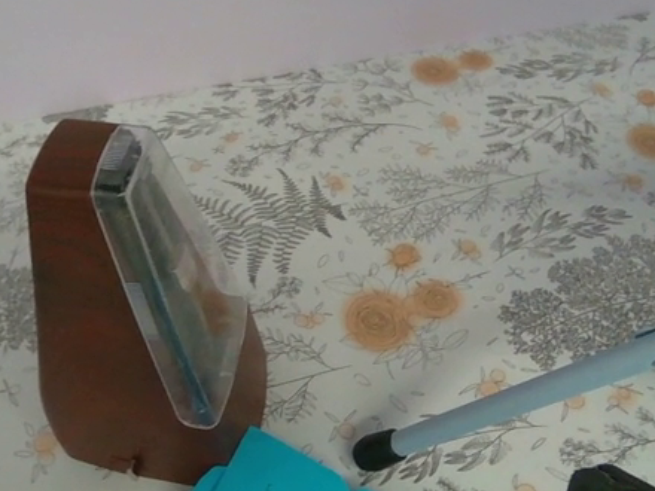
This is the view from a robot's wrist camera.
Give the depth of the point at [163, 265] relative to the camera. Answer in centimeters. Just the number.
24.1
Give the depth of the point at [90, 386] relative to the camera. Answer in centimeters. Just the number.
28.4
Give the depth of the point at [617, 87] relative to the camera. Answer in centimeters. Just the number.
57.4
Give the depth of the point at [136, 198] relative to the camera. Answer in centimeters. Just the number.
21.8
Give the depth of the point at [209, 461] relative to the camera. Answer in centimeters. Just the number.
32.1
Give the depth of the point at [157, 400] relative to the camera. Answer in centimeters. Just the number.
28.8
